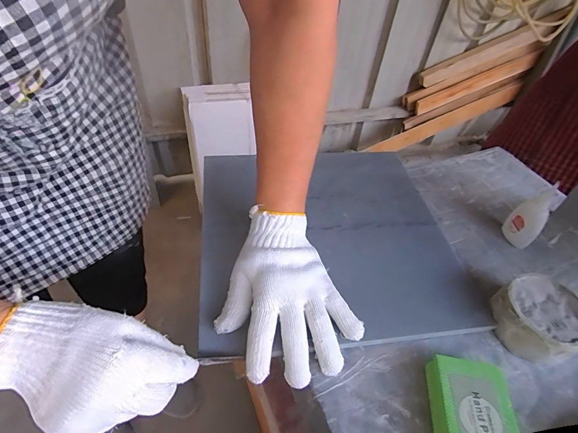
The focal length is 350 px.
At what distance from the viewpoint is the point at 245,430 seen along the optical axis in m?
0.84

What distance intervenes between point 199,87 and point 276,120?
91.7cm

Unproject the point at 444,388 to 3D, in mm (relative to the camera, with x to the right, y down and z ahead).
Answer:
(134, 148, 298)

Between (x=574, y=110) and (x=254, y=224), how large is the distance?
61.4cm

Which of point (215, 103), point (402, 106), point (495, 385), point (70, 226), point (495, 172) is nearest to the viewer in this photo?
point (495, 385)

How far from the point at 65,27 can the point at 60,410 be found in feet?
0.76

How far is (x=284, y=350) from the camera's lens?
320 mm

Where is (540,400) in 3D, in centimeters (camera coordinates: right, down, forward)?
(23.9, 17.5, 32.6)

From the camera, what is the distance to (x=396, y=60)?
1.33m

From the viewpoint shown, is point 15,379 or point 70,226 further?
point 70,226

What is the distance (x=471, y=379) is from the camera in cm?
29.8

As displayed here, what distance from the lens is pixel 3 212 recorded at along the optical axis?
15.03 inches

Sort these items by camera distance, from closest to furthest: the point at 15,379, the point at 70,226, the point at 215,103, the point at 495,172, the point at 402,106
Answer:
the point at 15,379 → the point at 70,226 → the point at 495,172 → the point at 215,103 → the point at 402,106

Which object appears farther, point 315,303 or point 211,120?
point 211,120

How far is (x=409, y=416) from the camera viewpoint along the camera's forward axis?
0.31 meters

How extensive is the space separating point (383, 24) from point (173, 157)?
0.89 m

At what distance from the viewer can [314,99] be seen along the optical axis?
30.3 cm

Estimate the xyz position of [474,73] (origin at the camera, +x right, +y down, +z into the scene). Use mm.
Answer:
(761, -587, 1413)

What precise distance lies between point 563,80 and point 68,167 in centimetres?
84.9

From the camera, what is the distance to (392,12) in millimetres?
1206

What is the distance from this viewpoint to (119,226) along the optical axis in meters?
0.51

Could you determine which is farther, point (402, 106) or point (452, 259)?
point (402, 106)

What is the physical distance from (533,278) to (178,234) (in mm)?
1042
